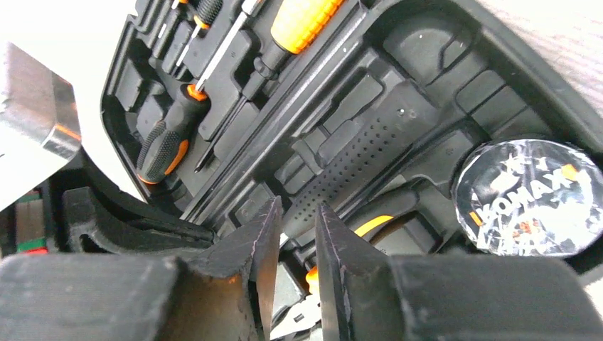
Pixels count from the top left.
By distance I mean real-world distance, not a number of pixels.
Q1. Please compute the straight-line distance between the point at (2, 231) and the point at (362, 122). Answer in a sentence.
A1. As the crow flies, the point at (2, 231) to the point at (362, 122) is 16 cm.

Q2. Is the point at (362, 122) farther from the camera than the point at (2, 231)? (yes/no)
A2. Yes.

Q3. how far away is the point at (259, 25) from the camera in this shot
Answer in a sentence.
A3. Along the camera's viewing axis, the point at (259, 25) is 20 cm out.

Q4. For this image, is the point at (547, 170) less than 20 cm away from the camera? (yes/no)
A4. Yes.

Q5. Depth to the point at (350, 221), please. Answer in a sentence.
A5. The camera depth at the point at (350, 221) is 18 cm.

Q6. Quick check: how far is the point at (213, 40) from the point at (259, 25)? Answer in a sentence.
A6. From the point at (213, 40) to the point at (259, 25) it is 4 cm.

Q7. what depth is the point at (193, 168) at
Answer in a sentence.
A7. The camera depth at the point at (193, 168) is 26 cm.

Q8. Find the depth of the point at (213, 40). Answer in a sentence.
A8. From where the picture was taken, the point at (213, 40) is about 21 cm away.

